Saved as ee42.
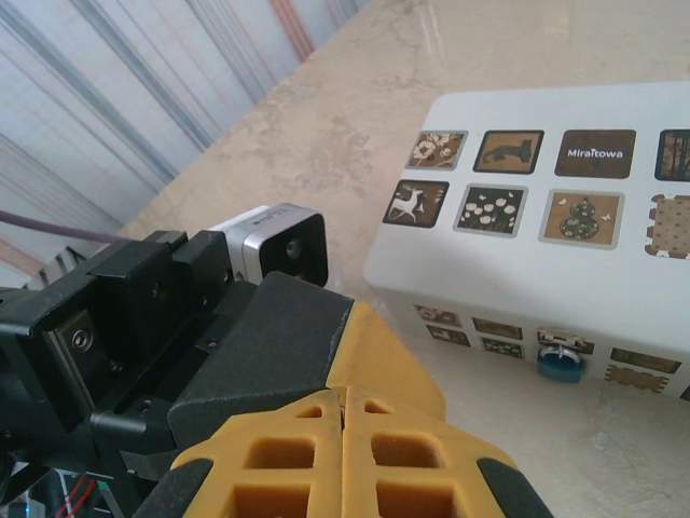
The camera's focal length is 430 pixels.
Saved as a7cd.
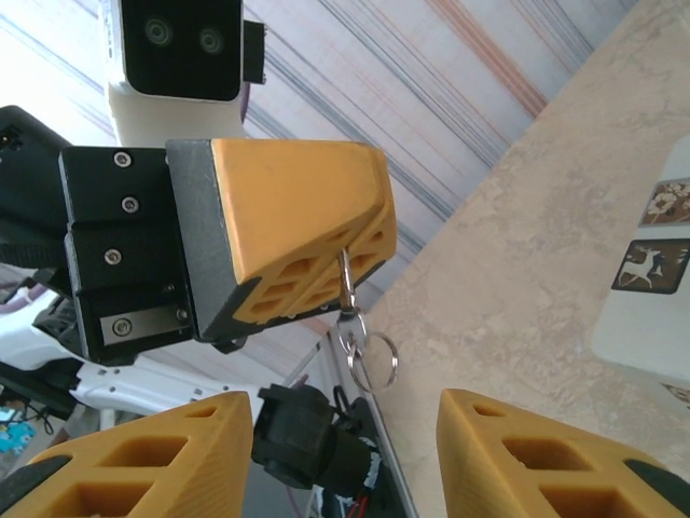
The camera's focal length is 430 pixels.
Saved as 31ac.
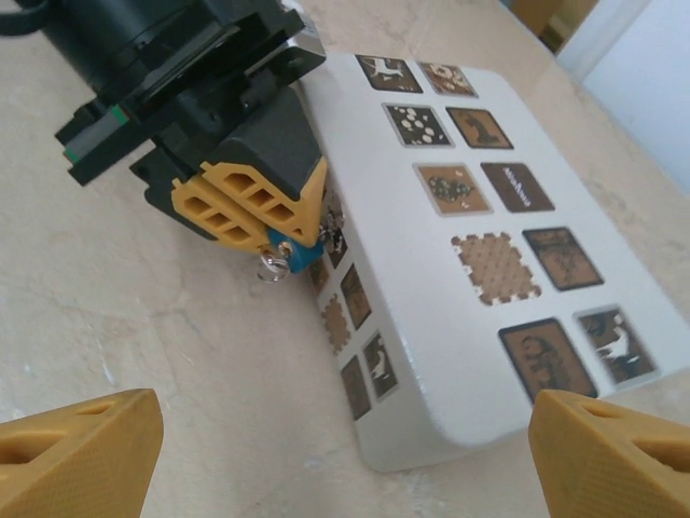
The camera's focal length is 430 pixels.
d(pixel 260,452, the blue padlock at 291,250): 10 centimetres.
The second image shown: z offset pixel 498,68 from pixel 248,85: 49 centimetres.
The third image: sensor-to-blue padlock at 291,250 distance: 20 centimetres.
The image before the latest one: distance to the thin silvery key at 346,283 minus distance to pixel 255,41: -5 centimetres.
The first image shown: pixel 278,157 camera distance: 53 centimetres.
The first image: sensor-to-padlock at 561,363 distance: 25 centimetres.
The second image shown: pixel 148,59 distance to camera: 14 centimetres.
